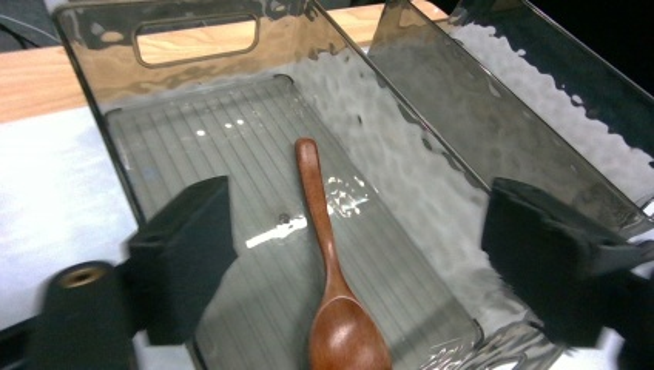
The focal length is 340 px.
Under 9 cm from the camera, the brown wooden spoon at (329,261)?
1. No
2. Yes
1. No

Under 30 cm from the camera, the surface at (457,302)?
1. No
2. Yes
2. Yes

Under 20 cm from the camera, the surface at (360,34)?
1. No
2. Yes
1. No

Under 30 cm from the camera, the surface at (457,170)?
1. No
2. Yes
2. Yes

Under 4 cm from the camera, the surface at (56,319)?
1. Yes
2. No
2. No

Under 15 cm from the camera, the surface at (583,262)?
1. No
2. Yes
2. Yes

